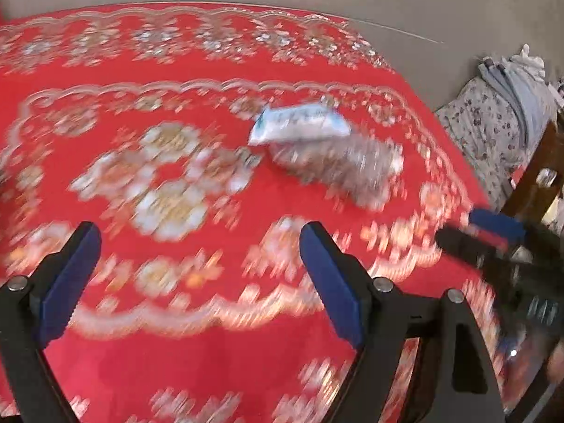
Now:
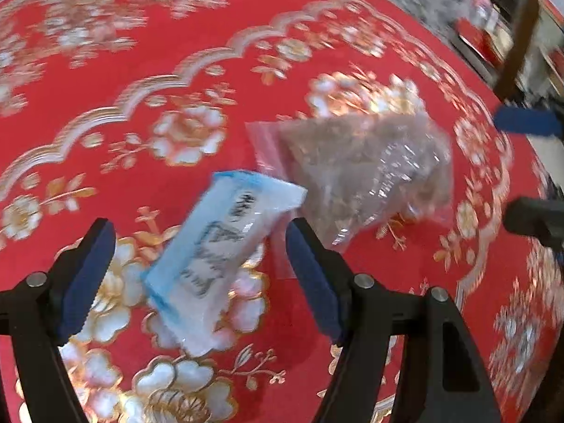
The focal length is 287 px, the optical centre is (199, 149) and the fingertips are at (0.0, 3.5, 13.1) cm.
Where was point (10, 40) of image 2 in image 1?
[172, 29]
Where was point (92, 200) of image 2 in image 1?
[189, 111]
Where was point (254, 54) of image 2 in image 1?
[304, 93]
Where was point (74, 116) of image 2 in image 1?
[197, 78]
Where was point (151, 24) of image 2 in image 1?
[257, 57]
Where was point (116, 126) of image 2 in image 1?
[217, 91]
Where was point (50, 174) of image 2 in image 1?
[174, 94]
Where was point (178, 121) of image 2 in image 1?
[248, 102]
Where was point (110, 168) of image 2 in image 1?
[206, 104]
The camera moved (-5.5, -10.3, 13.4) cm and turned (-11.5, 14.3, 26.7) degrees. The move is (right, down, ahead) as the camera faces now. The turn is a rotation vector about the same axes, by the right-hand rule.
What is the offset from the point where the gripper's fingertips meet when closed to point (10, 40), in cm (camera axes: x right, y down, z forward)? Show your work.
Match in image 1: (172, 29)
Lens distortion: too large to triangulate
Depth by eye: about 23.7 cm
Right of the camera: about -19.7 cm
Down from the camera: about -11.4 cm
Offset = (right, down, depth) - fingertips = (-19.7, -11.4, 23.7) - (0.0, 3.5, 13.1) = (-19.7, -14.9, 10.6) cm
Between the fingers? no
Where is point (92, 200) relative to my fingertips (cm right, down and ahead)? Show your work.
Match in image 1: (189, 111)
Lens distortion: small
Corrected for the turn = (189, 111) rotated by (11.5, -14.3, -26.7) degrees = (83, 76)
Parallax in y = 76 - 200 = -124 px
Pixels from centre = 76 - 149 = -73 px
Depth = (focal length * move down - pixels from centre * move ahead) / parallax = (287 * (-10.3) - (-73) * 13.4) / (-124) = (-2956.1 - (-978.2)) / (-124) = -1977.9 / (-124) = 16.0 cm
Right of the camera: about -6.3 cm
Down from the camera: about 3.0 cm
Offset = (right, down, depth) - fingertips = (-6.3, 3.0, 16.0) - (0.0, 3.5, 13.1) = (-6.3, -0.5, 2.9) cm
Between the fingers? no
